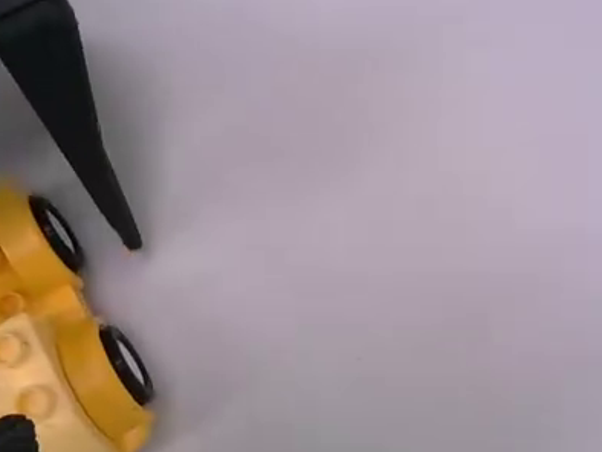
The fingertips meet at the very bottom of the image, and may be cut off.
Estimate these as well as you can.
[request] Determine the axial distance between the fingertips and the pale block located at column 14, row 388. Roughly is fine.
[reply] 5 centimetres
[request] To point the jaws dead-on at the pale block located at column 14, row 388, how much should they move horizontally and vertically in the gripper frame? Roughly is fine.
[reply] left by 8 centimetres / down by 3 centimetres
